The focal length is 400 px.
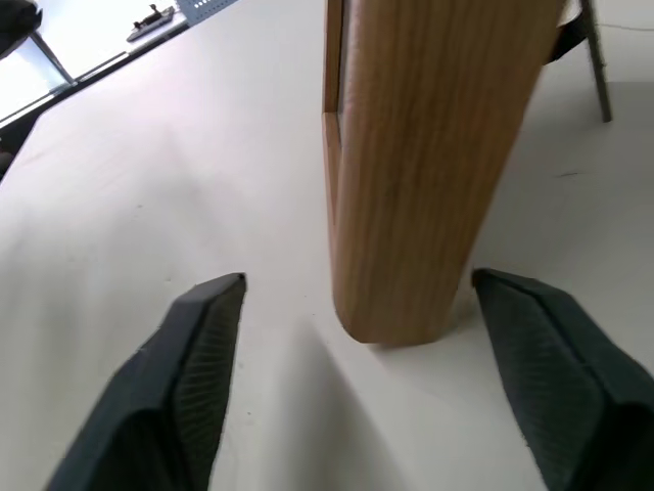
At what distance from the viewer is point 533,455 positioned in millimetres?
74

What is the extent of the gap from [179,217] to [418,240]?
6.44 inches

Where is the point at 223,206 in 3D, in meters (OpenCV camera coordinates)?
(-0.050, -0.020, 0.206)

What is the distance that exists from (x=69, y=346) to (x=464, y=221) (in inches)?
6.88

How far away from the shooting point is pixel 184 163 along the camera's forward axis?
26.7cm

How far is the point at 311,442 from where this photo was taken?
10.2 cm

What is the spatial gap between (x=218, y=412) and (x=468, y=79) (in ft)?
0.244

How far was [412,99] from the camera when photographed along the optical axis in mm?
71

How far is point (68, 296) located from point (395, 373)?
180 millimetres

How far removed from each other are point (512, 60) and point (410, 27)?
0.018 metres

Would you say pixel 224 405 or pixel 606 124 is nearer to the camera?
pixel 224 405

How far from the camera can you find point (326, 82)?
8.58 inches

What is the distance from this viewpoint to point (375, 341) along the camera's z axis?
10.8cm

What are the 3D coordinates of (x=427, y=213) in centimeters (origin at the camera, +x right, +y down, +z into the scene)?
(2.2, -0.6, 8.2)

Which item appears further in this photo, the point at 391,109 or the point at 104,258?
the point at 104,258

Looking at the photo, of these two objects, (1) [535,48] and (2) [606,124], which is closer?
(1) [535,48]

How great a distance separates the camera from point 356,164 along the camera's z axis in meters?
0.079

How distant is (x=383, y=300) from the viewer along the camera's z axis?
0.315ft

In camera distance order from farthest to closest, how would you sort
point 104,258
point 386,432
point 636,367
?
point 104,258 → point 386,432 → point 636,367

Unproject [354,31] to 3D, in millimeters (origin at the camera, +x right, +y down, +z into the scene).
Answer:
(5, -36, 68)

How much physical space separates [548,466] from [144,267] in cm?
18.1

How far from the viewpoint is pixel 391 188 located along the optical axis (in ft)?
0.262

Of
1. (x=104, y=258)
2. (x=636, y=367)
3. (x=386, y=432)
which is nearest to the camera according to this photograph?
(x=636, y=367)
